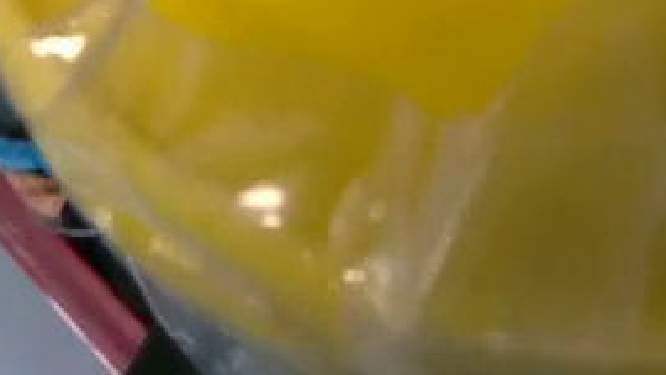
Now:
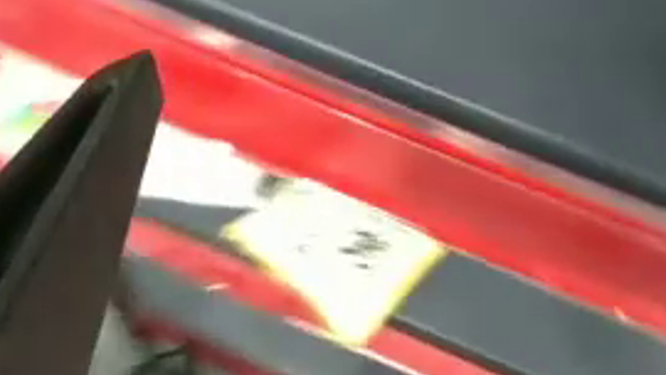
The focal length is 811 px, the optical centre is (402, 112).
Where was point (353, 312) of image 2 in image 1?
out of view
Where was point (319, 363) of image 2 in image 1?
out of view
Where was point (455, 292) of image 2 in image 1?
out of view
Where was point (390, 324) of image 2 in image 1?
out of view
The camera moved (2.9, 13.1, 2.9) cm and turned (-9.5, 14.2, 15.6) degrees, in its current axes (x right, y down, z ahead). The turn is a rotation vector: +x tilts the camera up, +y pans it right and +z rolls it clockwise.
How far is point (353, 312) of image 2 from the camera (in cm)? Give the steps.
Match in image 1: out of view, so can't triangulate
Depth ≈ 59.1 cm
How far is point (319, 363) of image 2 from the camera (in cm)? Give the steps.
Match in image 1: out of view, so can't triangulate
Depth ≈ 98.2 cm
